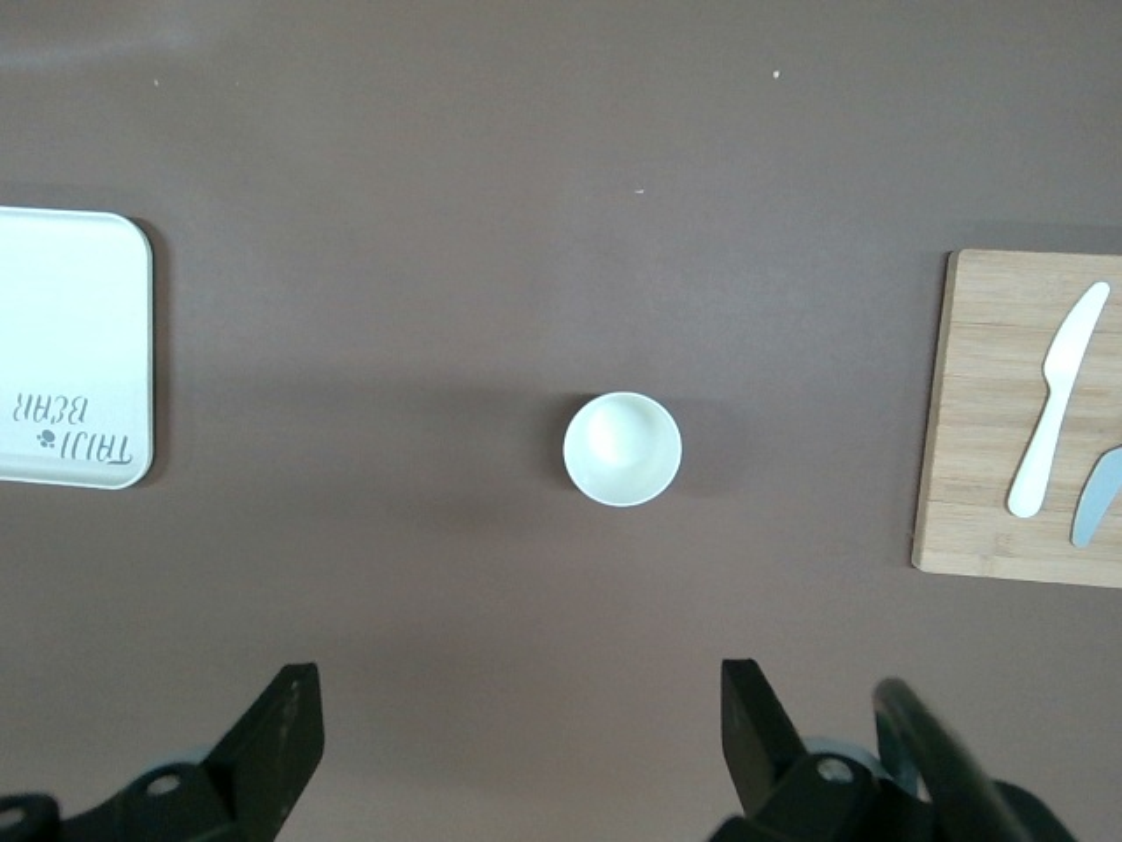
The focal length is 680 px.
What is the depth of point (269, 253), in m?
0.528
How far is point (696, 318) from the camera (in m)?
0.508
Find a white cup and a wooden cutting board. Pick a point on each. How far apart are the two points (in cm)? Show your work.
White cup: pixel (621, 439), depth ≈ 51.9 cm
Wooden cutting board: pixel (1007, 299), depth ≈ 47.5 cm
Gap in the image plane ≈ 28.7 cm
Depth gap = 51.9 - 47.5 = 4.4 cm
Distance = sqrt(gap in the image plane^2 + depth gap^2) = sqrt(28.7^2 + 4.4^2) = 29.0 cm
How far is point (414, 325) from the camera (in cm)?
52.5
